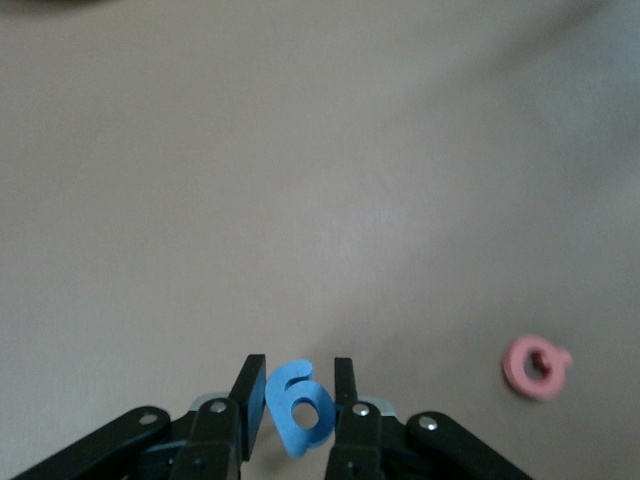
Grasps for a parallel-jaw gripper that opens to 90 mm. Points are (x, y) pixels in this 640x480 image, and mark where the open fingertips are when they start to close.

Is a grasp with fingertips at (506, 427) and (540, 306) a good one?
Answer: Yes

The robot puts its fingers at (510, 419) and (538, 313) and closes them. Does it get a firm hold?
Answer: Yes

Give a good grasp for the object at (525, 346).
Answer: [[515, 422], [542, 315]]

